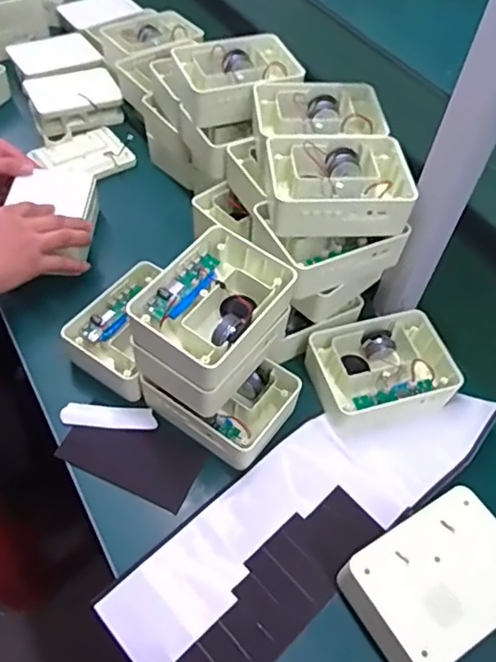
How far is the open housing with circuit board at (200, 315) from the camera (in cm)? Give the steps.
Edges: (265, 251), (161, 361)
Actual span ≈ 14.8 cm
Span in the image = √((265 − 161)² + (361 − 251)²) = 151 px
Focal length ≈ 580 px
Depth = focal length × actual span / span in the image = 580 × 14.8 / 151 = 56.8 cm
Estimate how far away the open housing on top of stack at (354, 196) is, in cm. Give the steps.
Edges: (266, 185), (416, 186)
Actual span ≈ 15.8 cm
Span in the image = √((416 − 266)² + (186 − 185)²) = 150 px
Depth = focal length × actual span / span in the image = 580 × 15.8 / 150 = 61.1 cm
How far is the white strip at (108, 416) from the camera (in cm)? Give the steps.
Edges: (59, 413), (157, 420)
Actual span ≈ 10.4 cm
Span in the image = √((157 − 59)² + (420 − 413)²) = 98 px
Depth = focal length × actual span / span in the image = 580 × 10.4 / 98 = 61.6 cm
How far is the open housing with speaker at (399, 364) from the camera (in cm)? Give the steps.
Edges: (313, 386), (449, 352)
Actual span ≈ 15.5 cm
Span in the image = √((449 − 313)² + (386 − 352)²) = 140 px
Depth = focal length × actual span / span in the image = 580 × 15.5 / 140 = 64.2 cm
